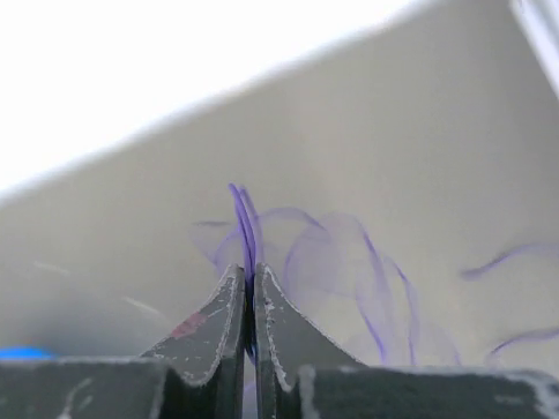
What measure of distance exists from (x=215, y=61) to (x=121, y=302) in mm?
286

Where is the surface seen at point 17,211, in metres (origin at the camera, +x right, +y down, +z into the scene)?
(-0.330, 0.003, 0.554)

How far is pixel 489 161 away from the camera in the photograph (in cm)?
41.0

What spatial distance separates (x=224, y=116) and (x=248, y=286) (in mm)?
391

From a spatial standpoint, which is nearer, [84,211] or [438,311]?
[438,311]

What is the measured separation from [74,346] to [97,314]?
46 mm

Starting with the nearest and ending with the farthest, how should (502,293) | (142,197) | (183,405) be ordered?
(183,405) → (502,293) → (142,197)

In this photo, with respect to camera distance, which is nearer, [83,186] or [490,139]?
[490,139]

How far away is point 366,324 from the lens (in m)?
0.415

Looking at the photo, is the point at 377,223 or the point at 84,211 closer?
the point at 377,223

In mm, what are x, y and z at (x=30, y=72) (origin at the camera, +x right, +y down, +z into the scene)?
(-241, -133, 427)

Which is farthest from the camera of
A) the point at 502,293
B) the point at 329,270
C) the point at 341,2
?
the point at 341,2

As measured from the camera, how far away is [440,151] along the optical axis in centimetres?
42.3

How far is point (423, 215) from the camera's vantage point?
417mm

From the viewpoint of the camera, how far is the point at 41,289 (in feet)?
1.721

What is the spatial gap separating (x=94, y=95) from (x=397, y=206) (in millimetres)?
344

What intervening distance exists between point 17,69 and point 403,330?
43.3 cm

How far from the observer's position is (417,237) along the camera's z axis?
0.416m

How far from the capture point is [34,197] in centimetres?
55.0

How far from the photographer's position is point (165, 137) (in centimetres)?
51.0

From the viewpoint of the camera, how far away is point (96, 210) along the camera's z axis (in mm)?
520

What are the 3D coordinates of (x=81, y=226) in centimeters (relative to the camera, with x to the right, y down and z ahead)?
(-23.3, 2.0, 52.3)

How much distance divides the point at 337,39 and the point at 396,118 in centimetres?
10.8
